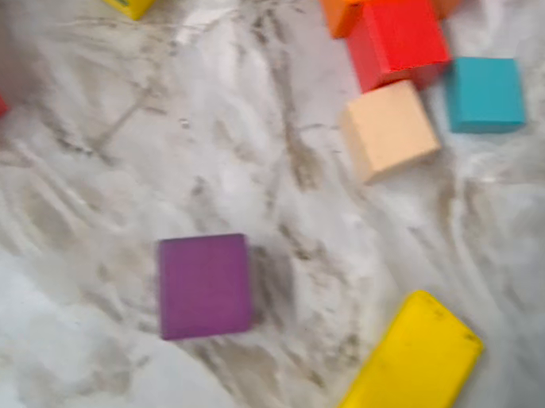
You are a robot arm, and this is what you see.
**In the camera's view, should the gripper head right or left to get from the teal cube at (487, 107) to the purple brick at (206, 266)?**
left

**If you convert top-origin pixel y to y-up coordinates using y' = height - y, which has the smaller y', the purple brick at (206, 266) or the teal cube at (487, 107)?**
the purple brick

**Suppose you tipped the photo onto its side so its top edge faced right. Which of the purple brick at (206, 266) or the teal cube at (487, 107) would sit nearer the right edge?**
the teal cube

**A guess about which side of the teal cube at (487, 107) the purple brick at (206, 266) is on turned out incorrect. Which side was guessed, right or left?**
right

